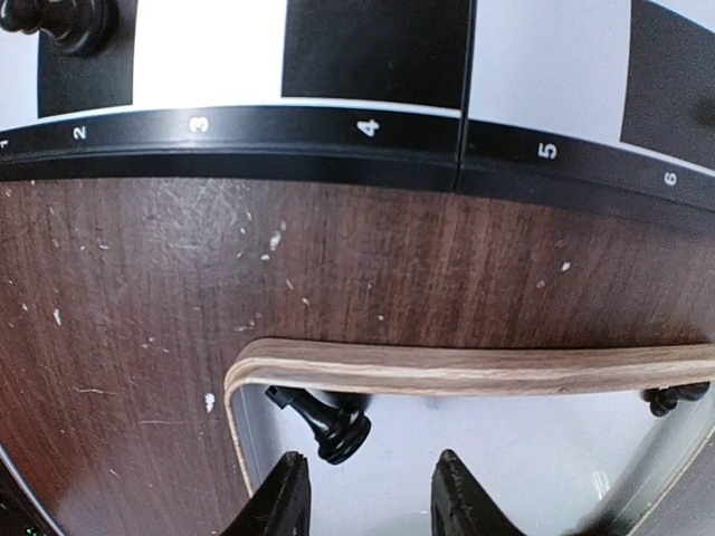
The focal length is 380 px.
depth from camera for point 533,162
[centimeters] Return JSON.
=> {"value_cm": 6.3}
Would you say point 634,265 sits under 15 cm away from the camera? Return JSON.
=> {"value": true}
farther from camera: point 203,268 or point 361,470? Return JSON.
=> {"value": "point 361,470"}
